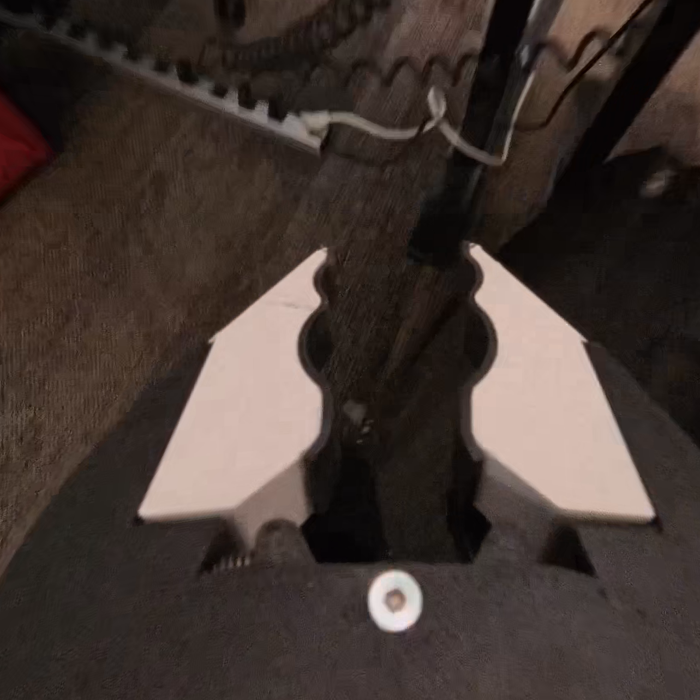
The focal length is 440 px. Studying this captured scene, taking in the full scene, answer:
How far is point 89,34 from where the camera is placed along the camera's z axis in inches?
34.72

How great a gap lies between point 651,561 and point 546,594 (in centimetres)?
1.7

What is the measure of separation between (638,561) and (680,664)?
0.041ft

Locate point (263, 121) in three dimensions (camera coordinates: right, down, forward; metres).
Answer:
(-0.158, -0.447, 0.814)

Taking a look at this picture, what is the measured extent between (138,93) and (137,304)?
0.463 meters

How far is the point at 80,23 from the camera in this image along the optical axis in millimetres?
893

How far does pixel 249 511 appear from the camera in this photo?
0.225ft

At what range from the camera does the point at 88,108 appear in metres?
0.871

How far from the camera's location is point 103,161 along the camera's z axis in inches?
32.99

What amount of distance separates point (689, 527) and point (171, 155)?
95.6 centimetres

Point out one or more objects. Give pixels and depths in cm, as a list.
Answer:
- carpeted floor [45, 367]: 74.3 cm

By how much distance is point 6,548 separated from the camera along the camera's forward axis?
0.680m

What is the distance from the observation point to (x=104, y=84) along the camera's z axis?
2.907ft

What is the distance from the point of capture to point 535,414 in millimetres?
75

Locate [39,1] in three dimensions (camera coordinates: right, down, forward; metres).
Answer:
(-0.626, -0.722, 0.887)
